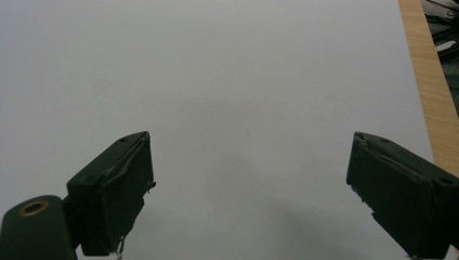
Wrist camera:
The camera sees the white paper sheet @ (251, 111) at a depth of 7 inches.
